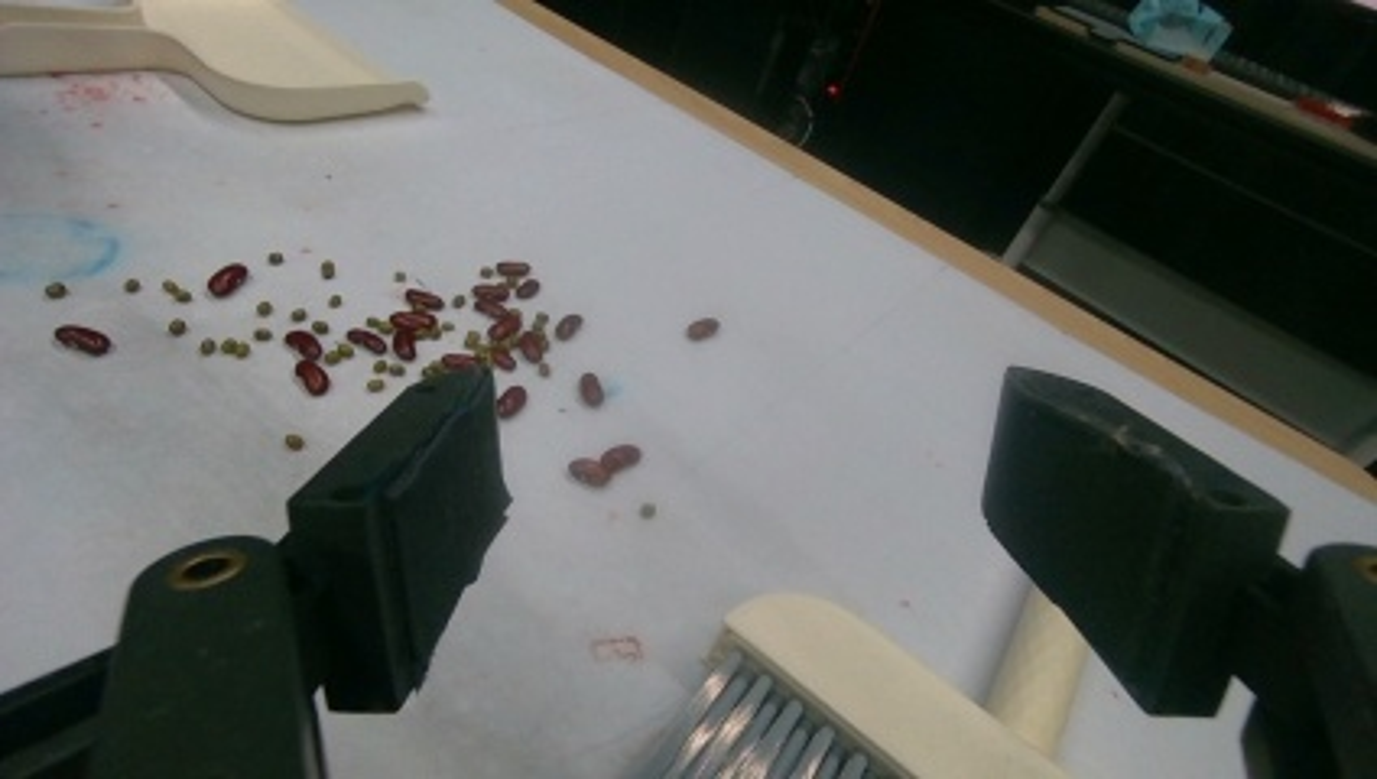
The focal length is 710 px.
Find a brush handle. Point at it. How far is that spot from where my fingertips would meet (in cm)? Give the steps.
Where the fingertips would meet: pixel (743, 430), depth ≈ 11.2 cm
Brush handle: pixel (1031, 699), depth ≈ 21.4 cm
Forward = object depth - fingertip depth = 21.4 - 11.2 = 10.2 cm
Right of the fingertips ≈ 9.6 cm
Down from the fingertips ≈ 8.8 cm
Distance = sqrt(forward^2 + right^2 + down^2) = sqrt(10.2^2 + 9.6^2 + 8.8^2) = 16.5 cm
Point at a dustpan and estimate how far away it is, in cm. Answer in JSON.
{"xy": [245, 47], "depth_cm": 40.2}
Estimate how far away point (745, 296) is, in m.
0.351
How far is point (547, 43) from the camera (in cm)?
54.7
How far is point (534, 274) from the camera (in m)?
0.317
